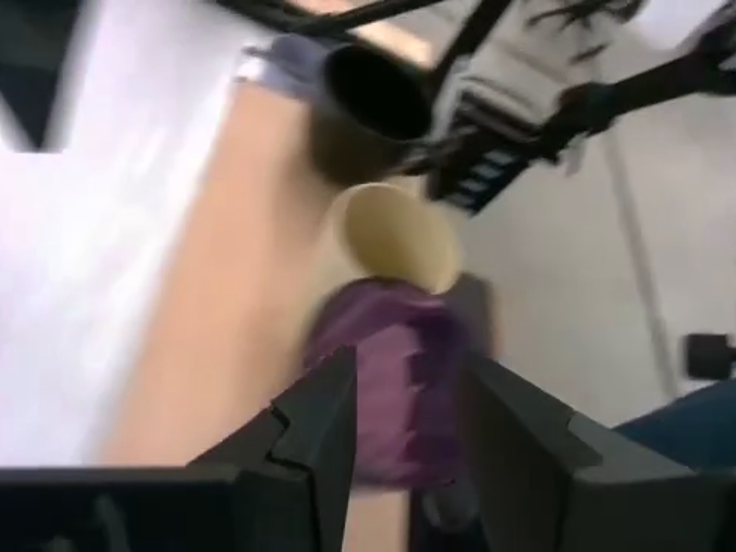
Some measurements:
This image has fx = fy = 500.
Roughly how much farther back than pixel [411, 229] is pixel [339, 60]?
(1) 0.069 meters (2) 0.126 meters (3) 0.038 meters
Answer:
2
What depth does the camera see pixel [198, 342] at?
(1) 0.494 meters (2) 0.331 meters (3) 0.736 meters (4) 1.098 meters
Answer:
2
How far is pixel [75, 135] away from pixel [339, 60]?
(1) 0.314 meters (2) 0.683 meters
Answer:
1
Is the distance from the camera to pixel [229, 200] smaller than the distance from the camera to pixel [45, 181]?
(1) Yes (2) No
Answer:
1
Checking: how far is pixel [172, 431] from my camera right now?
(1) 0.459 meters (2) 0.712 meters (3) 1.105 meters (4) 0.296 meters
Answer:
4
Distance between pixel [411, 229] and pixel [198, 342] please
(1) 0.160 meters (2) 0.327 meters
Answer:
1
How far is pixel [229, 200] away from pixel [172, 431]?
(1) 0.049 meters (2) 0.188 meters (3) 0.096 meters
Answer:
2
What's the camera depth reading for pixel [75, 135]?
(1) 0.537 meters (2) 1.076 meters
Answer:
1
